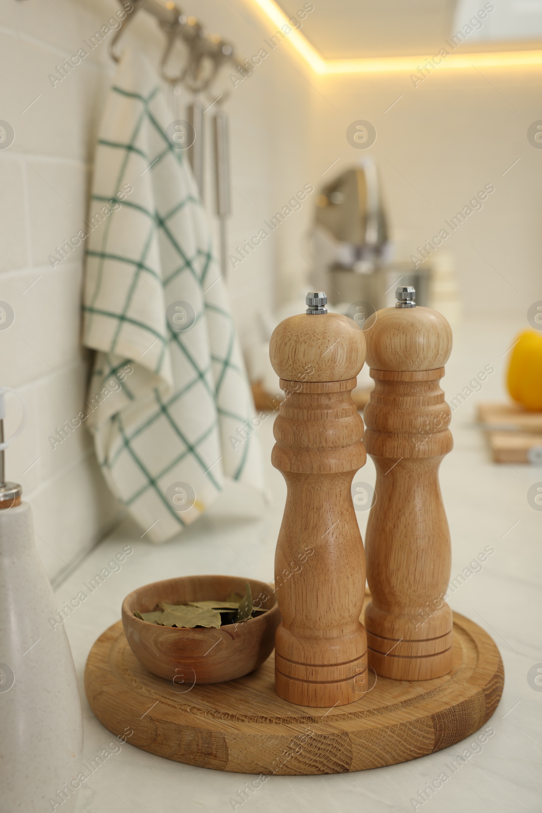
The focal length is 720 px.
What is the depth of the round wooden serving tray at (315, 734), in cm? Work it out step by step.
Edges: (89, 703), (503, 689)
Real size ≈ 23.5 cm
Apparent size = √((503 - 89)² + (703 - 689)²) = 414 px
Distance = focal length · real size / apparent size = 720 · 23.5 / 414 = 40.9 cm
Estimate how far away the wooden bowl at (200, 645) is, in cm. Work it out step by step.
Edges: (122, 624), (279, 624)
Real size ≈ 9.3 cm
Apparent size = 279 - 122 = 157 px
Distance = focal length · real size / apparent size = 720 · 9.3 / 157 = 42.6 cm
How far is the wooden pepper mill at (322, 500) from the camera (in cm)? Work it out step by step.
Edges: (316, 292), (322, 706)
Real size ≈ 23.4 cm
Apparent size = √((322 - 316)² + (706 - 292)²) = 414 px
Distance = focal length · real size / apparent size = 720 · 23.4 / 414 = 40.7 cm
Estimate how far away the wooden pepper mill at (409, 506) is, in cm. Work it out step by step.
Edges: (409, 286), (406, 679)
Real size ≈ 24.2 cm
Apparent size = √((409 - 406)² + (679 - 286)²) = 393 px
Distance = focal length · real size / apparent size = 720 · 24.2 / 393 = 44.3 cm
